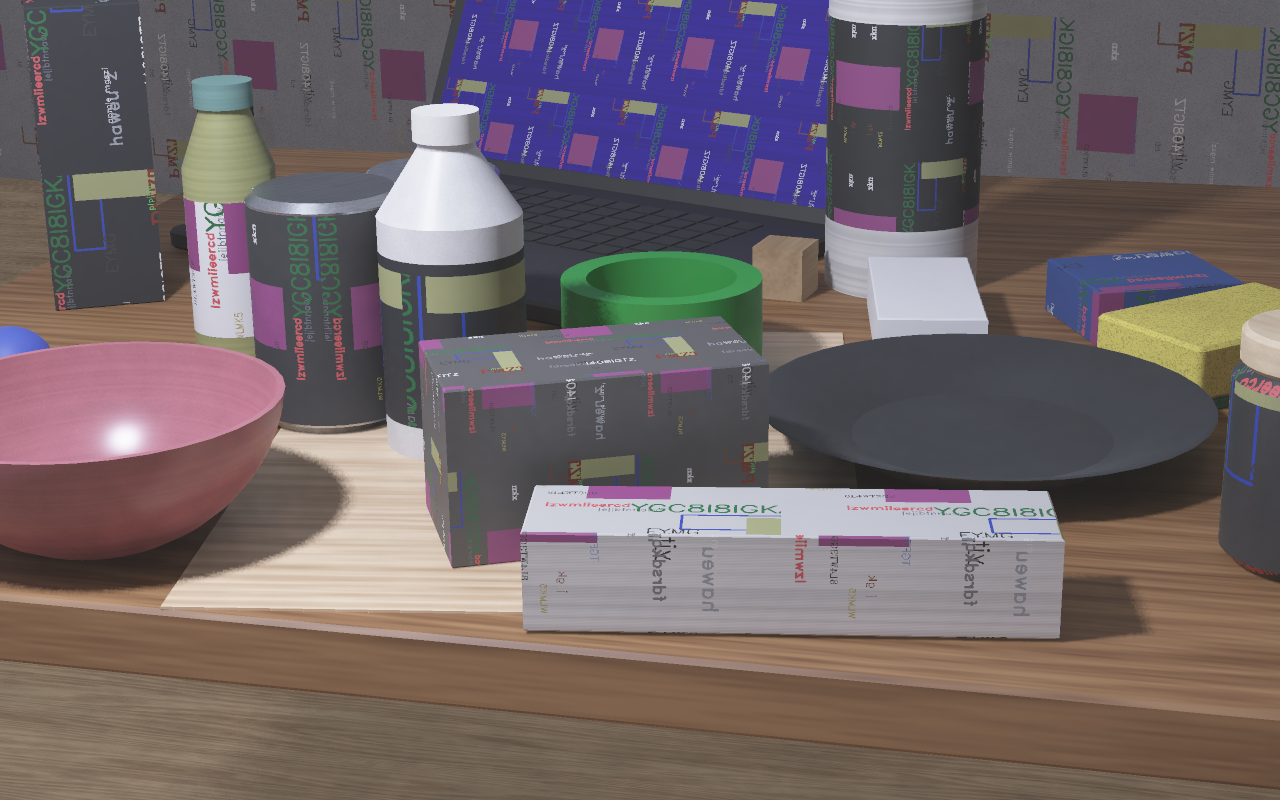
Measured from the camera, the spot at [401, 442] is 95.3 centimeters away.
The spot at [765, 753] lies at roughly 219.6 centimeters from the camera.
As for the bottle at [218, 208] and the box at [583, 420], the farther away is the bottle.
The spot at [907, 64] lies at roughly 114.4 centimeters from the camera.
Seen from the camera, the spot at [778, 616] lies at a depth of 76.6 centimeters.
